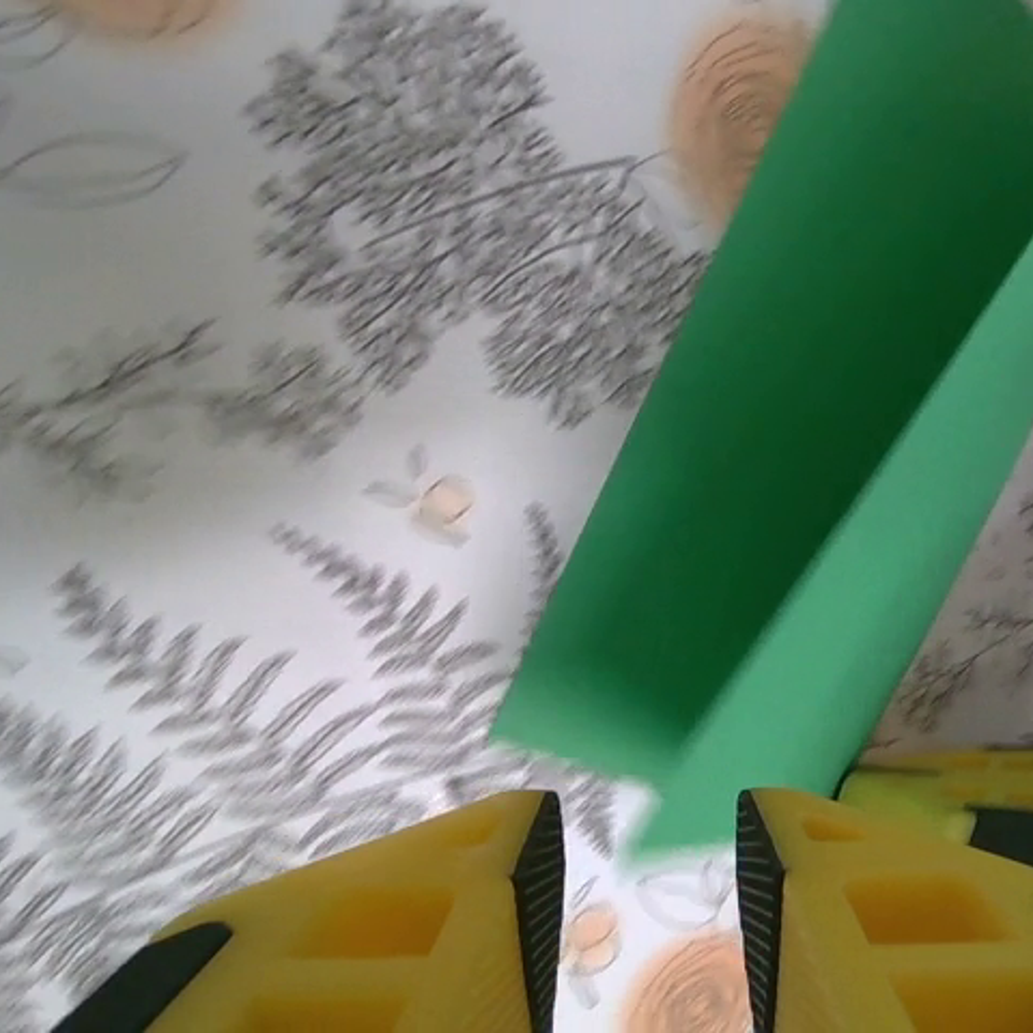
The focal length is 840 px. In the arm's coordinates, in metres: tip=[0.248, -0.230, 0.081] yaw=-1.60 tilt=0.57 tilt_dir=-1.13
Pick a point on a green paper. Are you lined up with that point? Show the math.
Green paper: pixel (920, 248)
Going straight down, the gripper lands at: (460, 642)
Gap right in the image ≈ 0.104 m
Gap up in the image ≈ 0.071 m
Image right, in the arm's axes = (cos(yaw), sin(yaw)) = (cos(-1.60), sin(-1.60)) = (-0.029, -1.000)
Image up, in the arm's axes = (-sin(yaw), cos(yaw)) = (1.000, -0.029)
Move = gap right × image right + gap up × image up = 0.104 × (-0.029, -1.000) + 0.071 × (1.000, -0.029) = (0.068, -0.106) m
New position = tip + move = (0.248, -0.230) + (0.068, -0.106) = (0.316, -0.336) m
Length of the move = √(0.068² + (-0.106)²) = 0.126 m
Lined up (within 0.02 m)? 0.126 ≥ 0.02, so no
